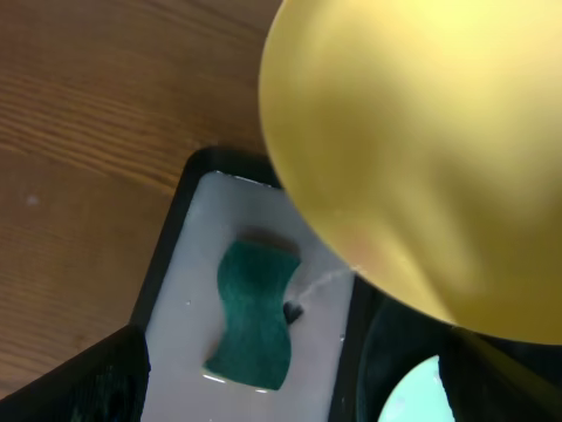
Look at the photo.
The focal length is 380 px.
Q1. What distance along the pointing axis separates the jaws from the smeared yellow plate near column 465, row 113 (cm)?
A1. 7.6 cm

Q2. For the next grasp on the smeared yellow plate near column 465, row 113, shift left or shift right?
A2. right

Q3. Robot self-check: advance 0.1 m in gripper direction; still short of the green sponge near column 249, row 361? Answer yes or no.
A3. yes

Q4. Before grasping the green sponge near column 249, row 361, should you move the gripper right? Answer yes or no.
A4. no

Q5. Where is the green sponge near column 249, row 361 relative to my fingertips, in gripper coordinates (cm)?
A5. left by 3.6 cm / down by 17.0 cm / forward by 15.0 cm

